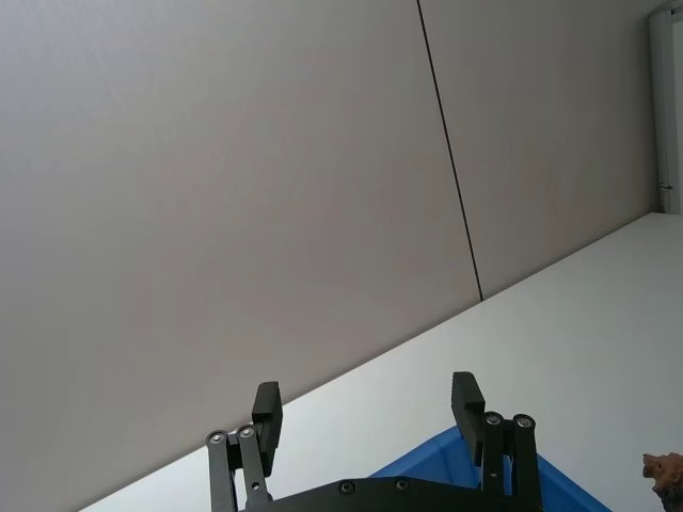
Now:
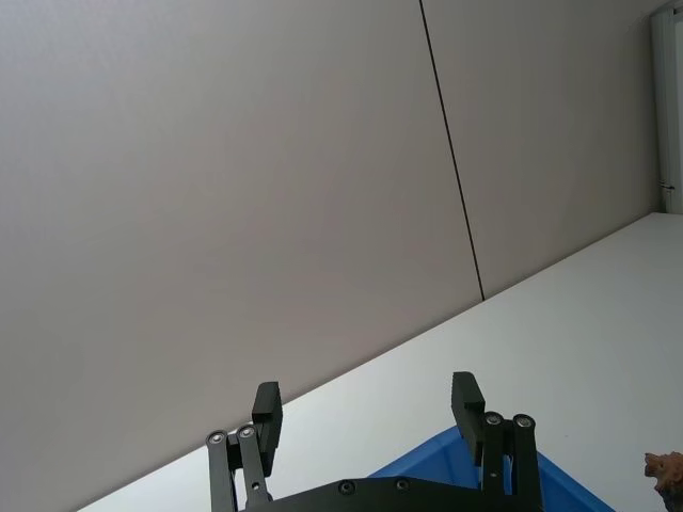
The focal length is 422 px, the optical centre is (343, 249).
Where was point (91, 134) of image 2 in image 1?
[90, 136]
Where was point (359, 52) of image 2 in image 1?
[358, 54]
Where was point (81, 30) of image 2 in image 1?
[81, 32]
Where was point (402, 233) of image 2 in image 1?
[402, 233]
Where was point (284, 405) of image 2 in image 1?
[284, 405]
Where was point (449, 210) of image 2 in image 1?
[448, 211]
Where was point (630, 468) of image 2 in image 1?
[628, 470]
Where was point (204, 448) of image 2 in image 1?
[204, 448]
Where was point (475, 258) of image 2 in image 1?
[474, 259]
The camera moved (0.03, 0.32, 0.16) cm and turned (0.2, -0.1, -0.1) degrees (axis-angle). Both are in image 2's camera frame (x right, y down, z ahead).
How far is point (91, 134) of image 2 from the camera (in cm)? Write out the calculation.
Same point in image 1: (90, 136)
Lens distortion: small
Corrected for the turn = (90, 136) rotated by (-0.2, 0.1, 0.1) degrees = (91, 137)
Parallax in y = 137 - 134 = 3 px, too small to triangulate
Depth by eye ≈ 43.7 cm
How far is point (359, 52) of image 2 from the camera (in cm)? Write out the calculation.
Same point in image 1: (358, 54)
Lens distortion: small
Corrected for the turn = (358, 54) rotated by (-0.2, 0.1, 0.1) degrees = (359, 56)
Parallax in y = 56 - 52 = 4 px, too small to triangulate
Depth by eye ≈ 53.8 cm
